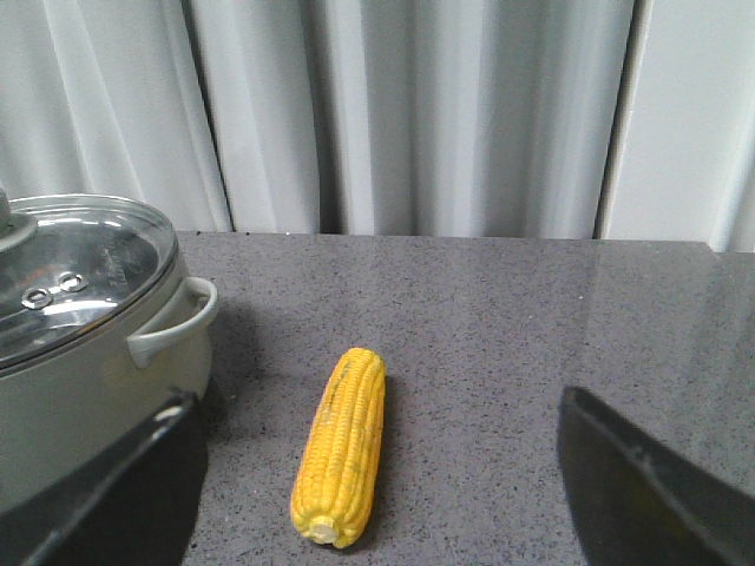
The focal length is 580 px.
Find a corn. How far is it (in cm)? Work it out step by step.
Pixel: (343, 442)
Edges: (308, 437), (380, 455)
Apparent size = sqrt((380 - 308)^2 + (455 - 437)^2) = 74 px
Actual size: about 5.0 cm
Depth = focal length * actual size / apparent size = 580 * 5.0 / 74 = 39.2 cm
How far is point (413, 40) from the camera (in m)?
0.653
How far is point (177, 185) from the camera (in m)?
0.725
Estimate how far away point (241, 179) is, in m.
0.723
